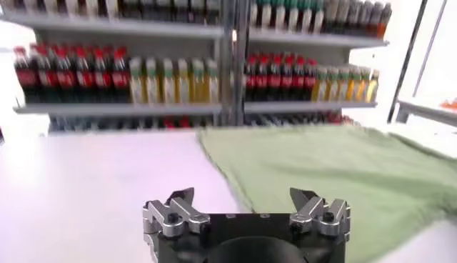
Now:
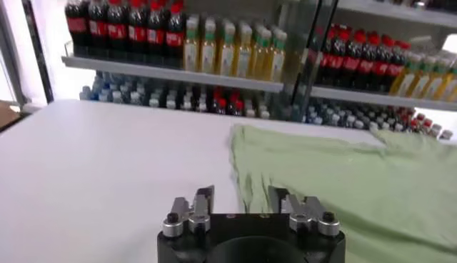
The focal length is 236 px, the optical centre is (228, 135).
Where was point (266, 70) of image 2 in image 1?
[205, 95]
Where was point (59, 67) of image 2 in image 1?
[11, 119]
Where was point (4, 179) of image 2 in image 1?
out of view
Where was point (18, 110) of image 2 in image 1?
out of view
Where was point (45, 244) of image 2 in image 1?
out of view
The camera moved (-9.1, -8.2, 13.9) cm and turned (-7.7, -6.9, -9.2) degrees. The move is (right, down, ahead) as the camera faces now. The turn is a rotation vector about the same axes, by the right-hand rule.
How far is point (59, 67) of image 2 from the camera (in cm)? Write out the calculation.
Same point in image 1: (11, 119)
Lens distortion: small
Without the rotation = (11, 119) rotated by (7.7, 6.9, 9.2) degrees = (61, 60)
Shift in y = 60 − 67 = -7 px, too small to triangulate
Estimated depth ≈ 150.2 cm
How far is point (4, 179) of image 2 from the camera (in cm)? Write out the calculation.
Same point in image 1: out of view, so can't triangulate
Estimated depth ≈ 26.9 cm
